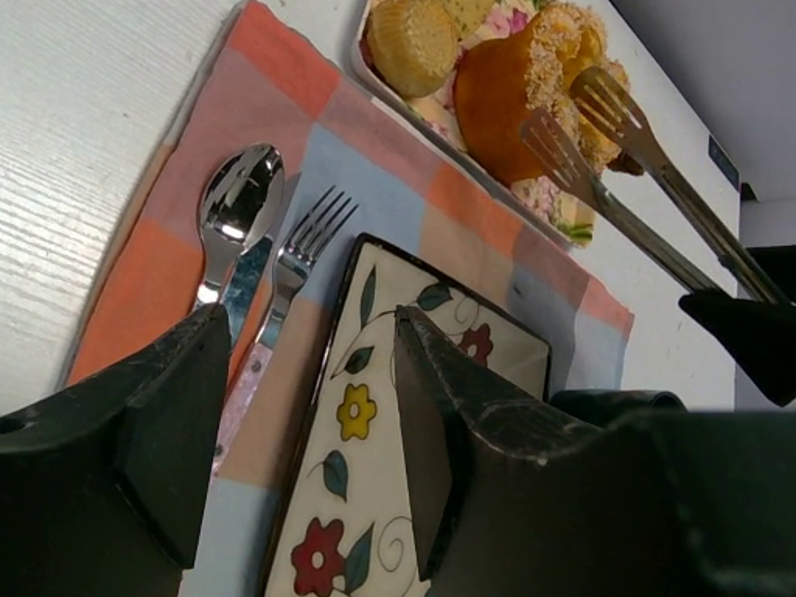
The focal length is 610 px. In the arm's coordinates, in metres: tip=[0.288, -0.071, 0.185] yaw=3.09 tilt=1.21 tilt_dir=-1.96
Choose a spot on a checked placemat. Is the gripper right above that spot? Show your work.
Checked placemat: at (157, 258)
Going straight down, the gripper lands at: (83, 342)
Offset right in the picture ≈ 0.031 m
Offset up in the picture ≈ 0.041 m
Picture right, in the arm's axes = (cos(yaw), sin(yaw)) = (cos(3.09), sin(3.09)) = (-0.999, 0.052)
Picture up, in the arm's axes = (-sin(yaw), cos(yaw)) = (-0.052, -0.999)
Move = offset right × picture right + offset up × picture up = 0.031 × (-0.999, 0.052) + 0.041 × (-0.052, -0.999) = (-0.033, -0.039) m
New position = tip + move = (0.288, -0.071) + (-0.033, -0.039) = (0.255, -0.110) m
Distance to move = √((-0.033)² + (-0.039)²) = 0.051 m
Lined up (within 0.02 m)? 0.051 ≥ 0.02, so no
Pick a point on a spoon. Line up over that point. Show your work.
Spoon: at (235, 199)
Going straight down, the gripper lands at: (83, 342)
Offset right in the picture ≈ 0.064 m
Offset up in the picture ≈ 0.073 m
Picture right, in the arm's axes = (cos(yaw), sin(yaw)) = (cos(3.09), sin(3.09)) = (-0.999, 0.052)
Picture up, in the arm's axes = (-sin(yaw), cos(yaw)) = (-0.052, -0.999)
Move = offset right × picture right + offset up × picture up = 0.064 × (-0.999, 0.052) + 0.073 × (-0.052, -0.999) = (-0.068, -0.070) m
New position = tip + move = (0.288, -0.071) + (-0.068, -0.070) = (0.220, -0.141) m
Distance to move = √((-0.068)² + (-0.070)²) = 0.098 m
Lined up before the move (within 0.02 m)? 0.098 ≥ 0.02, so no
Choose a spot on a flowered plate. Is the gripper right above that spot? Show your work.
Flowered plate: at (358, 495)
Going straight down, the gripper lands at: (83, 342)
Offset right in the picture ≈ 0.161 m
Offset up in the picture ≈ -0.083 m
Picture right, in the arm's axes = (cos(yaw), sin(yaw)) = (cos(3.09), sin(3.09)) = (-0.999, 0.052)
Picture up, in the arm's axes = (-sin(yaw), cos(yaw)) = (-0.052, -0.999)
Move = offset right × picture right + offset up × picture up = 0.161 × (-0.999, 0.052) + (-0.083) × (-0.052, -0.999) = (-0.157, 0.091) m
New position = tip + move = (0.288, -0.071) + (-0.157, 0.091) = (0.131, 0.020) m
Distance to move = √((-0.157)² + 0.091²) = 0.181 m
Lined up (within 0.02 m)? 0.181 ≥ 0.02, so no
